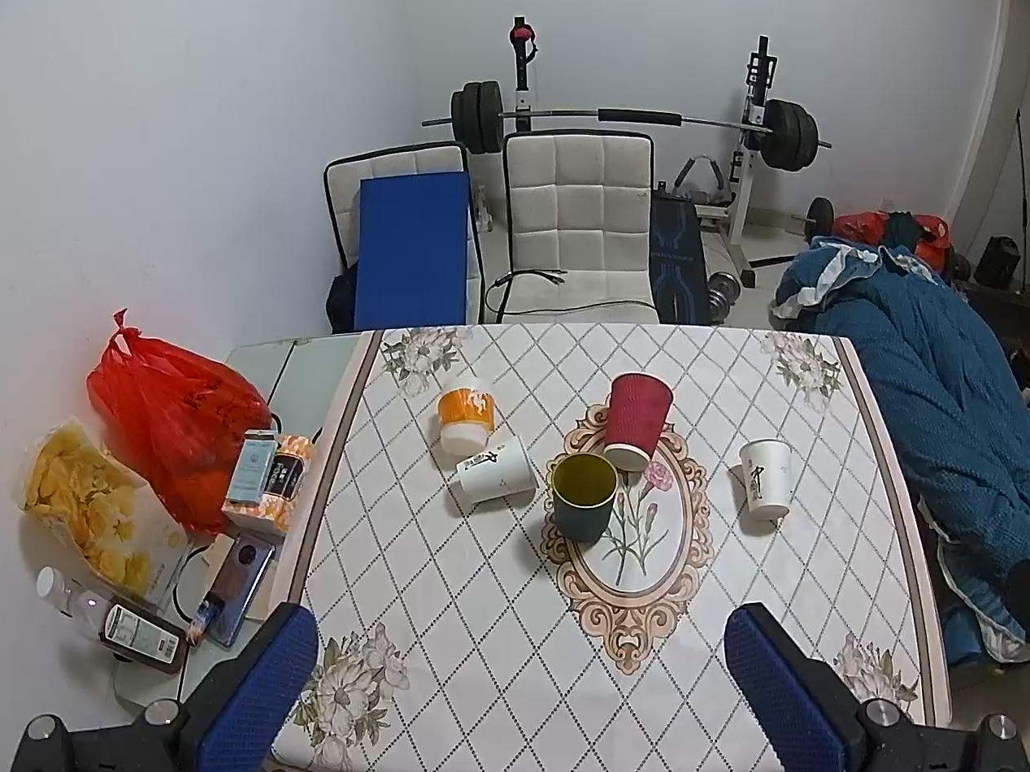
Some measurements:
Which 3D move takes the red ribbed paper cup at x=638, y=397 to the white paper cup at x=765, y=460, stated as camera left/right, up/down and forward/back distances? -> 16.1 cm right; 8.2 cm down; 5.1 cm back
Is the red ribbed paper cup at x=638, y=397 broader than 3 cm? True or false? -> true
